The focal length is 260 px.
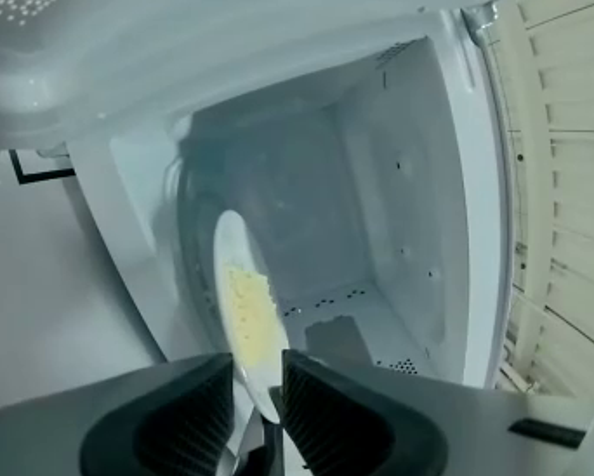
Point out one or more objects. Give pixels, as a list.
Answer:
- plate [242, 306]

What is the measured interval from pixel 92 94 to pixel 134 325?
14.9 cm

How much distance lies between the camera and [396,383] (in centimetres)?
7.4

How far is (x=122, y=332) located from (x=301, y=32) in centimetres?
19.4

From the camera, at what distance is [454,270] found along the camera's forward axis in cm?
16.0

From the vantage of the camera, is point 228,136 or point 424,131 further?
point 228,136

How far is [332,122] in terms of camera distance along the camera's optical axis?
33.3 cm

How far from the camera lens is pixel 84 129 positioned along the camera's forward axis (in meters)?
0.094

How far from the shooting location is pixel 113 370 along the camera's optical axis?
126mm

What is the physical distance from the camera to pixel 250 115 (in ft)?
0.951

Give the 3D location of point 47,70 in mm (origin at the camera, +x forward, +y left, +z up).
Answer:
(51, 75, 52)

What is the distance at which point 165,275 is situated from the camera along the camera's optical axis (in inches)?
5.38

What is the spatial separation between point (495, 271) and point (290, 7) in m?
0.176

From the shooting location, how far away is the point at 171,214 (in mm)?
156

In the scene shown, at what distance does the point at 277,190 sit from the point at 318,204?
0.064 m

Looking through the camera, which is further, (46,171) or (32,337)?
(46,171)

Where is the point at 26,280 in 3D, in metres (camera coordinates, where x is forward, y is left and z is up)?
(0.086, 0.126, -0.022)

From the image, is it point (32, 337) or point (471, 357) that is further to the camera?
point (471, 357)
